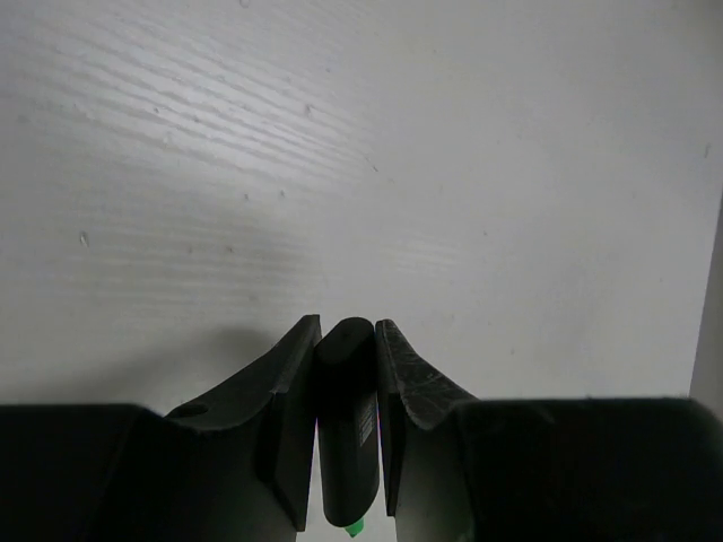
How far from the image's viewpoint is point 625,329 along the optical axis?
39.5 centimetres

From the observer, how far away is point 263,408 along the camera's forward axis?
2.94 inches

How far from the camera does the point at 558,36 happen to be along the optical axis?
0.890ft

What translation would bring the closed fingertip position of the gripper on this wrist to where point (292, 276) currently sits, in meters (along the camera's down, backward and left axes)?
(-0.017, -0.021, 0.022)

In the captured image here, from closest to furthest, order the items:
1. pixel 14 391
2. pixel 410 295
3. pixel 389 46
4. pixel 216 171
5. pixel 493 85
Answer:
pixel 14 391 → pixel 216 171 → pixel 389 46 → pixel 410 295 → pixel 493 85

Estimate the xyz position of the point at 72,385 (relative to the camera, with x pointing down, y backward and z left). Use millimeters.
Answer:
(32, -128, 85)

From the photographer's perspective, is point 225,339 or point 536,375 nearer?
point 225,339

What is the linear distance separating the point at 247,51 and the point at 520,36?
6.69 inches

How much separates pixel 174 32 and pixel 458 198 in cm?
14.5

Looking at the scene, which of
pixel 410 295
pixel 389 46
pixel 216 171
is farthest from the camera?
pixel 410 295

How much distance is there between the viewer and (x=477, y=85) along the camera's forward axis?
227 mm

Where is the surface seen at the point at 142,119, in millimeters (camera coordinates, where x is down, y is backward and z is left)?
(-48, -132, 67)

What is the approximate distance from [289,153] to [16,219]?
86 millimetres

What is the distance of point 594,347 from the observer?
35.8 cm

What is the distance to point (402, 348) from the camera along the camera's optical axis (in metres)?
0.112

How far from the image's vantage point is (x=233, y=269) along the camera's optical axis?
0.156 m

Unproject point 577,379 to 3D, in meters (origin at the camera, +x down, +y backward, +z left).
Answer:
(0.080, -0.345, -0.167)

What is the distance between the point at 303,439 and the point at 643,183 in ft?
1.292

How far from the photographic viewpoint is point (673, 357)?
500mm

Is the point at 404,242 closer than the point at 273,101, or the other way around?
the point at 273,101

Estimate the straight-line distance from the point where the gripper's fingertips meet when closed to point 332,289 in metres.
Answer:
0.037

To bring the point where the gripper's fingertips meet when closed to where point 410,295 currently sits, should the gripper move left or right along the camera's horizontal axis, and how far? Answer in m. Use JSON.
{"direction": "right", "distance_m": 0.028}

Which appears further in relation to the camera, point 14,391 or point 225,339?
point 225,339

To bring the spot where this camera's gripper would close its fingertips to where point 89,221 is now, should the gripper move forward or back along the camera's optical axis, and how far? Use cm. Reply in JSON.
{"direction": "back", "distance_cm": 2.3}

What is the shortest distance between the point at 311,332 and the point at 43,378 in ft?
0.250

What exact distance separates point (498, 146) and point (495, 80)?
0.112 feet

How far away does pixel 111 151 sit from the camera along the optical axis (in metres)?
0.127
